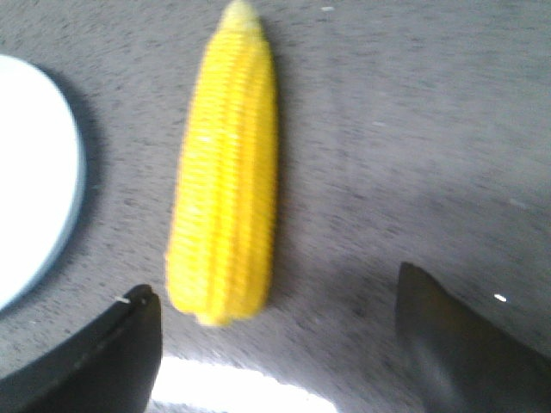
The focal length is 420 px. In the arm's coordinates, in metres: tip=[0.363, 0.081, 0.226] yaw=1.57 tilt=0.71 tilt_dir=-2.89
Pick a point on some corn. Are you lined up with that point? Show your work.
Corn: pixel (219, 253)
Where the gripper would land if it went straight down: (328, 324)
Gap right in the image ≈ -0.043 m
Gap up in the image ≈ 0.031 m
Image right, in the arm's axes = (cos(yaw), sin(yaw)) = (cos(1.57), sin(1.57)) = (0.001, 1.000)
Image up, in the arm's axes = (-sin(yaw), cos(yaw)) = (-1.000, 0.001)
Move = gap right × image right + gap up × image up = -0.043 × (0.001, 1.000) + 0.031 × (-1.000, 0.001) = (-0.031, -0.043) m
New position = tip + move = (0.363, 0.081) + (-0.031, -0.043) = (0.332, 0.038) m
Length of the move = √((-0.031)² + (-0.043)²) = 0.053 m
Lined up (within 0.02 m)? 0.053 ≥ 0.02, so no
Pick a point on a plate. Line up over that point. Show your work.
Plate: pixel (40, 146)
Where the gripper would land if it went straight down: (328, 324)
Gap right in the image ≈ -0.179 m
Gap up in the image ≈ 0.115 m
Image right, in the arm's axes = (cos(yaw), sin(yaw)) = (cos(1.57), sin(1.57)) = (0.001, 1.000)
Image up, in the arm's axes = (-sin(yaw), cos(yaw)) = (-1.000, 0.001)
Move = gap right × image right + gap up × image up = -0.179 × (0.001, 1.000) + 0.115 × (-1.000, 0.001) = (-0.115, -0.179) m
New position = tip + move = (0.363, 0.081) + (-0.115, -0.179) = (0.248, -0.098) m
Length of the move = √((-0.115)² + (-0.179)²) = 0.213 m
Lined up already (within 0.02 m)? 0.213 ≥ 0.02, so no
